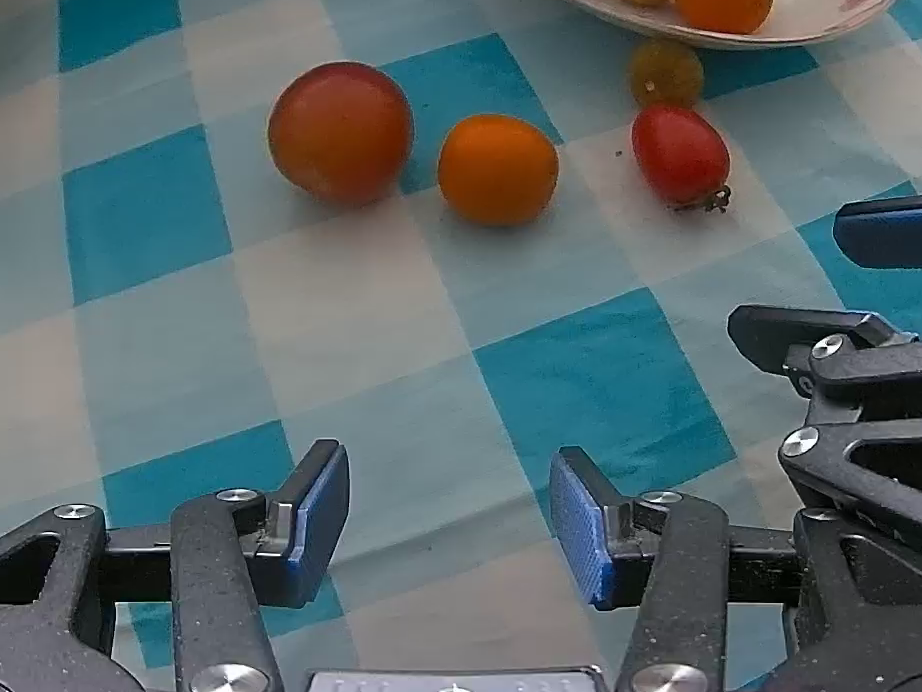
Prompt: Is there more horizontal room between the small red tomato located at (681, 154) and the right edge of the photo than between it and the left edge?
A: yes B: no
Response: B

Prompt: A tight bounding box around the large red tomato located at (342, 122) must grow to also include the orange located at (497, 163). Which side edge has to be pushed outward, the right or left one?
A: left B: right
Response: B

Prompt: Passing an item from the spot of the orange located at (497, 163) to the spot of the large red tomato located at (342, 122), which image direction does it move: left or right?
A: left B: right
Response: A

